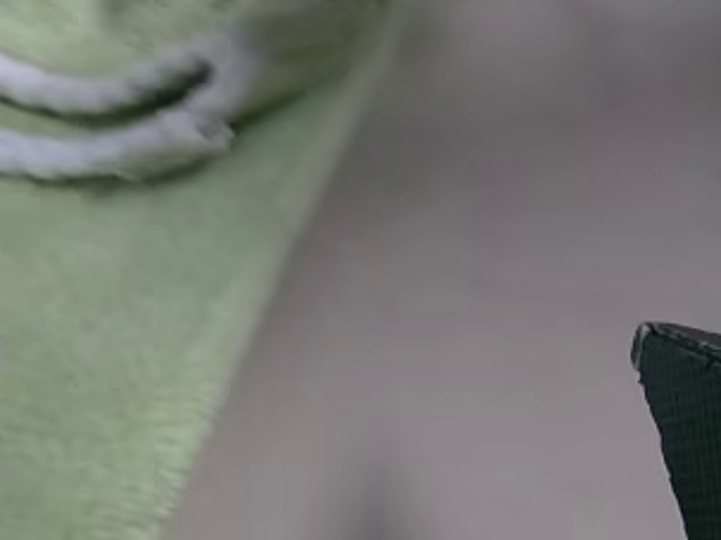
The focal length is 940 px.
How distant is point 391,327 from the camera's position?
18.1 cm

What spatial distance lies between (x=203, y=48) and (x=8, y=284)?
7.1 centimetres

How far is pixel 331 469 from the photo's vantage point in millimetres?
159

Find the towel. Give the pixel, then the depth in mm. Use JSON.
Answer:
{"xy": [67, 250], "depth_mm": 186}

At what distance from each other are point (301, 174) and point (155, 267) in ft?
0.136

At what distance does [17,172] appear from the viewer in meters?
0.200

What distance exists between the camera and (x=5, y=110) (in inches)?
8.33

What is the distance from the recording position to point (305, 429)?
164 mm

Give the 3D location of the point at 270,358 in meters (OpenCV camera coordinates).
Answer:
(-0.017, 0.016, 0.174)

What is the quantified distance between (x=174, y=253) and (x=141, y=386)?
0.109ft

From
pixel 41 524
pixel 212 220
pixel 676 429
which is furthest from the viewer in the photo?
pixel 212 220

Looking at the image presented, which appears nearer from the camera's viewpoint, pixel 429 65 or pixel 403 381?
pixel 403 381

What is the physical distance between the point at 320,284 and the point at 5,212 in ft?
0.227

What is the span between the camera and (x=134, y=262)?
7.30 inches

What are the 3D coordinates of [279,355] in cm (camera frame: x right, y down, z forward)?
(-1.5, 1.6, 17.5)

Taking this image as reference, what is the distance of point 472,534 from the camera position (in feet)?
0.499

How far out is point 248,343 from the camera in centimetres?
17.6

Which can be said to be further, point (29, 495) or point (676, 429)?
point (29, 495)
